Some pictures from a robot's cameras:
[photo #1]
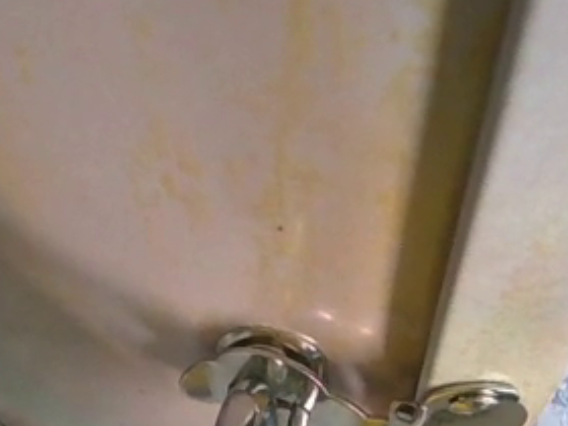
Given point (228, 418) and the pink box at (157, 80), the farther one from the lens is point (228, 418).
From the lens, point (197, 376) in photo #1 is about 9 centimetres away.
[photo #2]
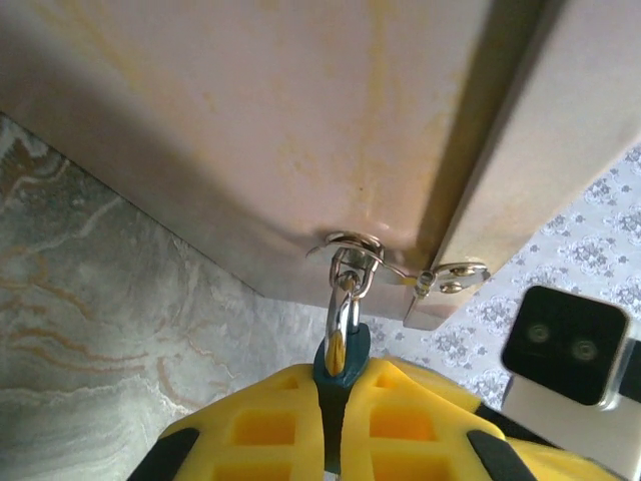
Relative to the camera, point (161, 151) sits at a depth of 7 centimetres.
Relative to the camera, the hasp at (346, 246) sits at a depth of 8 centimetres.
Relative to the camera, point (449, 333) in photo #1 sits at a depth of 7 centimetres.
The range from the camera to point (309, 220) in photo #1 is 7 centimetres.
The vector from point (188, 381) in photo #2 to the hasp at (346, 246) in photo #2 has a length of 9 centimetres.
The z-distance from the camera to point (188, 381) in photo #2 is 13 centimetres.
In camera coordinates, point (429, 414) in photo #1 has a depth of 9 centimetres.
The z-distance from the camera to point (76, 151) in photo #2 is 7 centimetres.
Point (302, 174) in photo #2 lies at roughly 6 centimetres from the camera.
